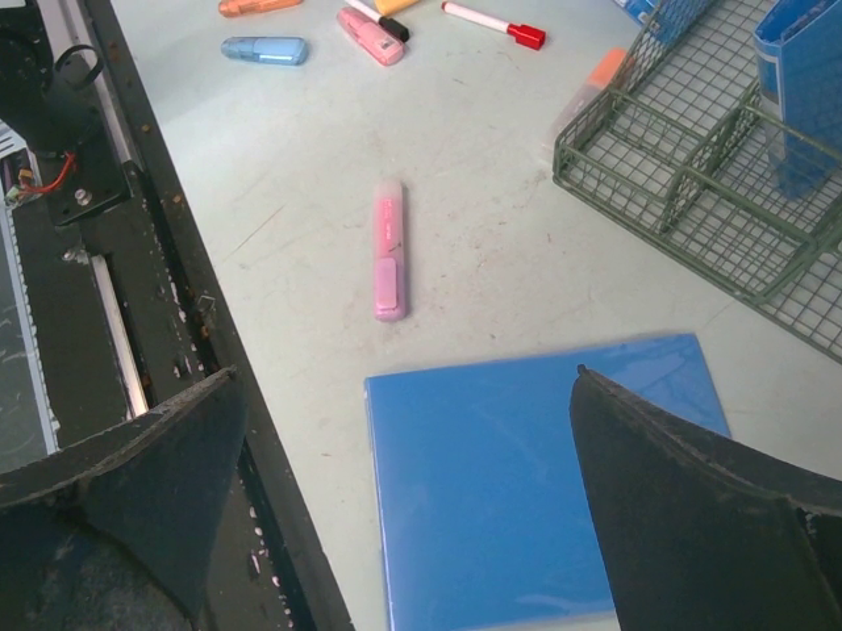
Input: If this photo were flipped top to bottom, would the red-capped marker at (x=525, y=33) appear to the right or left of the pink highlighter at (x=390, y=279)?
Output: right
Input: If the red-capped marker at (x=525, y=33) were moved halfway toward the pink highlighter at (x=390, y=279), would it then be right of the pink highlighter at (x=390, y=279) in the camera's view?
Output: yes
